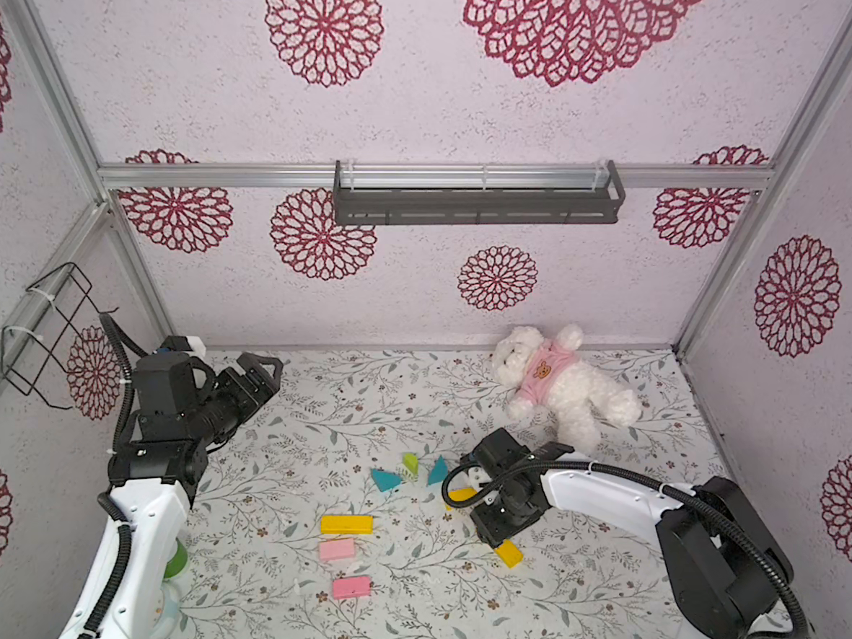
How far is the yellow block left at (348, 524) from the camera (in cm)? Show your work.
Actual size ≈ 10.1 cm
Edge pixels: (319, 524), (376, 524)
Apparent size = 376 - 319 = 57 px
Focal length ≈ 540 px
Distance = focal length * actual size / apparent size = 540 * 10.1 / 57 = 95.7 cm
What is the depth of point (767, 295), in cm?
101.2
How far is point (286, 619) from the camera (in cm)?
85.7
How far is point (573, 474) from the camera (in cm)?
63.4
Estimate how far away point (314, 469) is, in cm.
103.9
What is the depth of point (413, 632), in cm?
84.6
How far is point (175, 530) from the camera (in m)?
0.530
